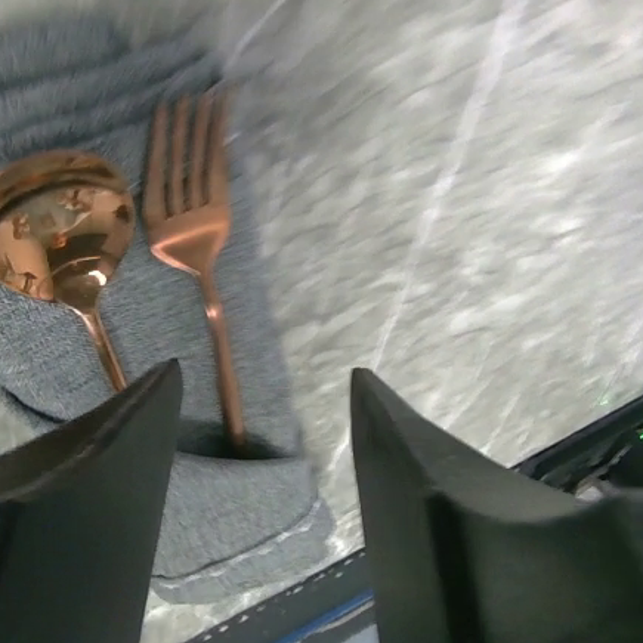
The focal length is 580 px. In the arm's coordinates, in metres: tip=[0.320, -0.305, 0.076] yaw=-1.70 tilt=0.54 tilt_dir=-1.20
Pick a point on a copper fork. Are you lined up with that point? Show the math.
Copper fork: pixel (186, 207)
Going straight down, the gripper lands at: (200, 283)
Error right in the picture ≈ -0.003 m
Error up in the picture ≈ 0.028 m
Picture right, in the arm's axes = (cos(yaw), sin(yaw)) = (cos(-1.70), sin(-1.70)) = (-0.129, -0.992)
Picture up, in the arm's axes = (-sin(yaw), cos(yaw)) = (0.992, -0.129)
Move = error right × picture right + error up × picture up = -0.003 × (-0.129, -0.992) + 0.028 × (0.992, -0.129) = (0.028, -0.001) m
Target = tip + move = (0.320, -0.305) + (0.028, -0.001) = (0.348, -0.306) m
Length of the move = √(0.028² + (-0.001)²) = 0.028 m
Lined up (within 0.02 m)? 0.028 ≥ 0.02, so no
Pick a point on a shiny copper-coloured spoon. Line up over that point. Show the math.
Shiny copper-coloured spoon: pixel (50, 220)
Going straight down, the gripper lands at: (200, 283)
Error right in the picture ≈ -0.039 m
Error up in the picture ≈ 0.038 m
Picture right, in the arm's axes = (cos(yaw), sin(yaw)) = (cos(-1.70), sin(-1.70)) = (-0.129, -0.992)
Picture up, in the arm's axes = (-sin(yaw), cos(yaw)) = (0.992, -0.129)
Move = error right × picture right + error up × picture up = -0.039 × (-0.129, -0.992) + 0.038 × (0.992, -0.129) = (0.043, 0.034) m
Target = tip + move = (0.320, -0.305) + (0.043, 0.034) = (0.363, -0.271) m
Length of the move = √(0.043² + 0.034²) = 0.055 m
Lined up before moving (within 0.02 m)? 0.055 ≥ 0.02, so no
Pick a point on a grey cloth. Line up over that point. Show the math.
Grey cloth: pixel (249, 524)
Going straight down, the gripper lands at: (200, 283)
Error right in the picture ≈ 0.007 m
Error up in the picture ≈ -0.123 m
Picture right, in the arm's axes = (cos(yaw), sin(yaw)) = (cos(-1.70), sin(-1.70)) = (-0.129, -0.992)
Picture up, in the arm's axes = (-sin(yaw), cos(yaw)) = (0.992, -0.129)
Move = error right × picture right + error up × picture up = 0.007 × (-0.129, -0.992) + (-0.123) × (0.992, -0.129) = (-0.123, 0.009) m
Target = tip + move = (0.320, -0.305) + (-0.123, 0.009) = (0.197, -0.296) m
Length of the move = √((-0.123)² + 0.009²) = 0.123 m
Lined up before moving (within 0.02 m)? 0.123 ≥ 0.02, so no
